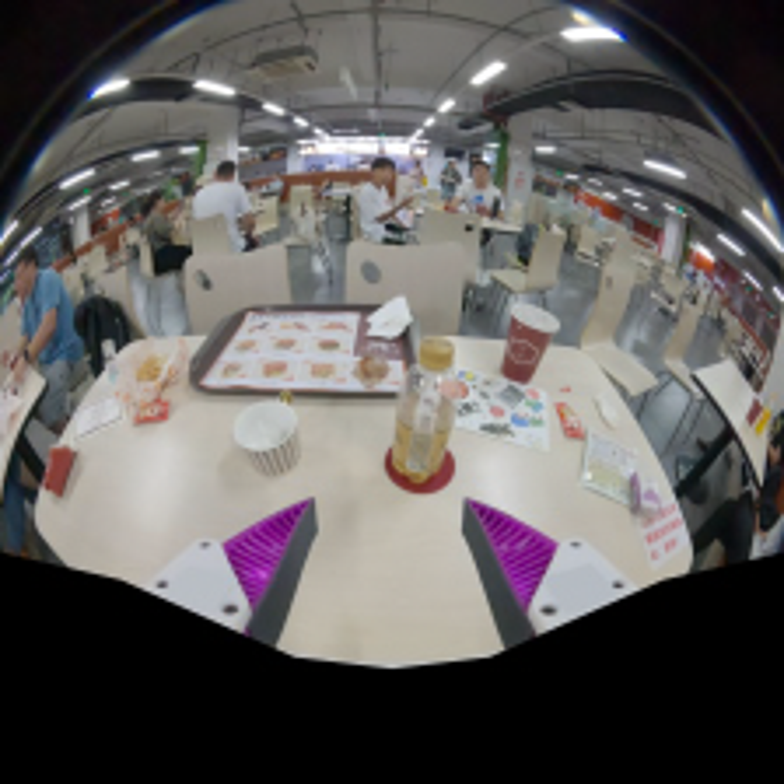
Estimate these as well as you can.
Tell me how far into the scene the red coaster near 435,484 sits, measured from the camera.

The red coaster near 435,484 has a depth from the camera of 36.0 centimeters.

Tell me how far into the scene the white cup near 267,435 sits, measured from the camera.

The white cup near 267,435 has a depth from the camera of 38.1 centimeters.

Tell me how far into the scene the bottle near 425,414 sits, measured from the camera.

The bottle near 425,414 has a depth from the camera of 27.2 centimeters.

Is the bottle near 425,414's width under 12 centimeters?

Yes.

